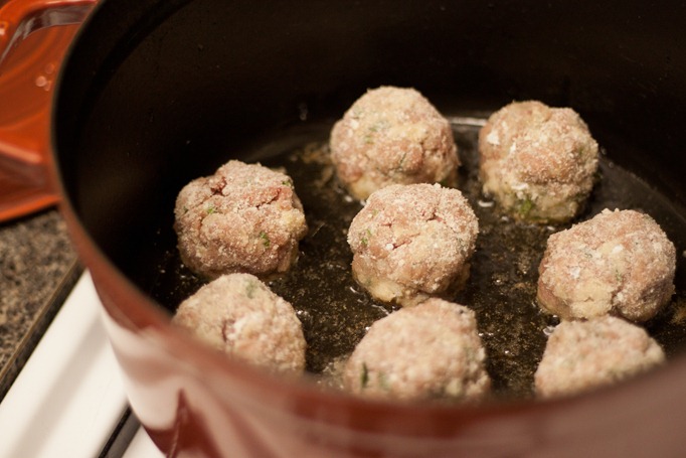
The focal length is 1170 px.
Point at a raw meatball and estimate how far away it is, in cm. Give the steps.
Location: (420, 355)
Edge pixels: (345, 366), (482, 346)
Size in pixels = √((482 - 345)² + (366 - 346)²) = 138 px
True size ≈ 4.3 cm
Distance from the camera = focal length · true size / size in pixels = 1170 · 4.3 / 138 = 36.5 cm
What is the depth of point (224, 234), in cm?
42.8
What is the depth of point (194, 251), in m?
0.436
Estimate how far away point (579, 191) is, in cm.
45.8
